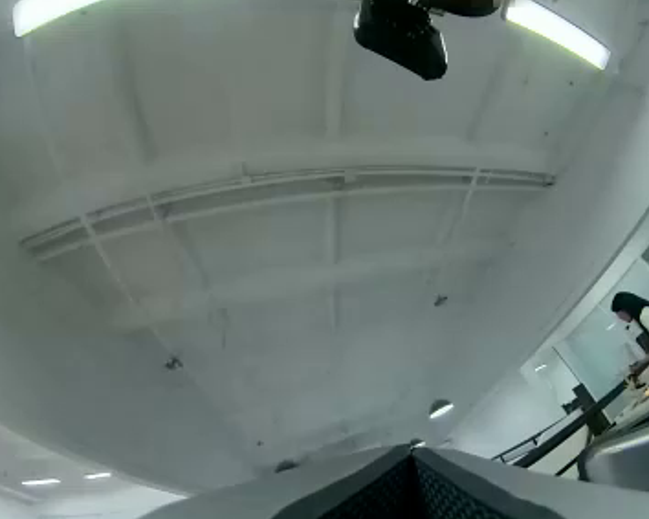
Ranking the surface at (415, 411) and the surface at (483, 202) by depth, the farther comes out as the surface at (415, 411).
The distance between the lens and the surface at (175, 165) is 2.07 metres.
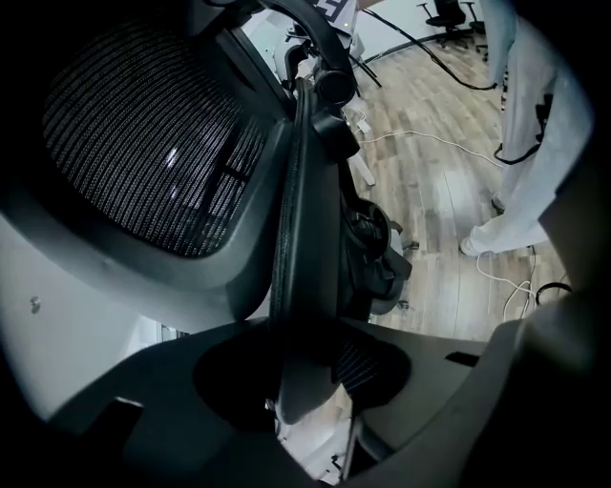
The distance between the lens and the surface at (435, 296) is 0.64 metres.
